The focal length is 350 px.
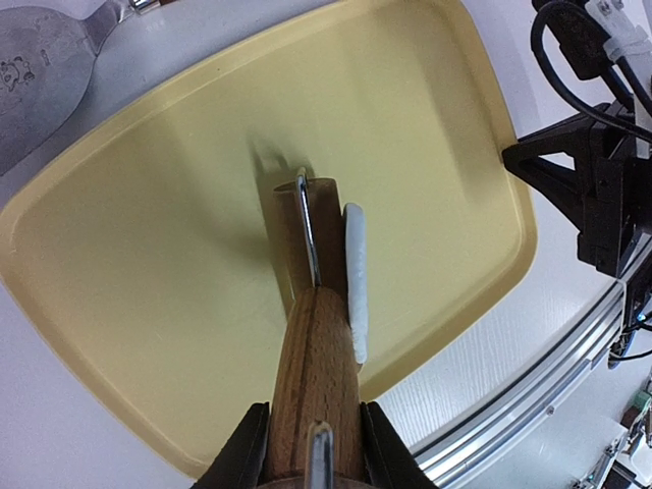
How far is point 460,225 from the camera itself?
217 mm

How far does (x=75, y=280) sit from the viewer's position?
153mm

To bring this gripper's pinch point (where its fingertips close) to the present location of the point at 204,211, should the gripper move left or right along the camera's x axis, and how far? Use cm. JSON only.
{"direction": "left", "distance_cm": 5.7}

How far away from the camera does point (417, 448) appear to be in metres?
0.258

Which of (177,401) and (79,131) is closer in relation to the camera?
(79,131)

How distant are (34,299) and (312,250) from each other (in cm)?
15.9

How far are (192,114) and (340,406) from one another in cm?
14.5

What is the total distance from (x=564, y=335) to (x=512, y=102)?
0.256 m

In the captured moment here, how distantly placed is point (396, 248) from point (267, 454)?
15.7cm

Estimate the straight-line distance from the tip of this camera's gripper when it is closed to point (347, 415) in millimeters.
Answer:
20

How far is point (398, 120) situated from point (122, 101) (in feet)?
0.494

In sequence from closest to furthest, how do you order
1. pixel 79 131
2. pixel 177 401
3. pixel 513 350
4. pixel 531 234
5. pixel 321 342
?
pixel 321 342 < pixel 79 131 < pixel 177 401 < pixel 531 234 < pixel 513 350

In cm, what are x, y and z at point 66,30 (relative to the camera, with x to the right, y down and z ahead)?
(-12.8, -10.6, 12.2)

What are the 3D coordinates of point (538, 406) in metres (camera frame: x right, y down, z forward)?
(0.239, 0.182, 0.292)

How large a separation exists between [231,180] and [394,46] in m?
0.122

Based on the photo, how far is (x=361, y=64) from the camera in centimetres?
17.6

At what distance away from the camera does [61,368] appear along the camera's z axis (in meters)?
0.158

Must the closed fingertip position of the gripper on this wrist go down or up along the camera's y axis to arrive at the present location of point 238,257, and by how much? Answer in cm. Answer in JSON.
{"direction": "up", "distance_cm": 4.2}

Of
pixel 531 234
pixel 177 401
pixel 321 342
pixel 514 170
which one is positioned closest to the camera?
pixel 321 342

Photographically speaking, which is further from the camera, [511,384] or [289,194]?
[511,384]

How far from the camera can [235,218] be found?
0.173 meters

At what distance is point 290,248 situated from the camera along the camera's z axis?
0.474ft

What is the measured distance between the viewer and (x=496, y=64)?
0.204 m

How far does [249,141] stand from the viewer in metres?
0.167

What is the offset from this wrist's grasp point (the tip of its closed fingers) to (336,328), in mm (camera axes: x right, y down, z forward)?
(6, -22, 19)

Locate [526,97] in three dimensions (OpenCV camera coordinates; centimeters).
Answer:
(15.9, -10.8, 21.7)
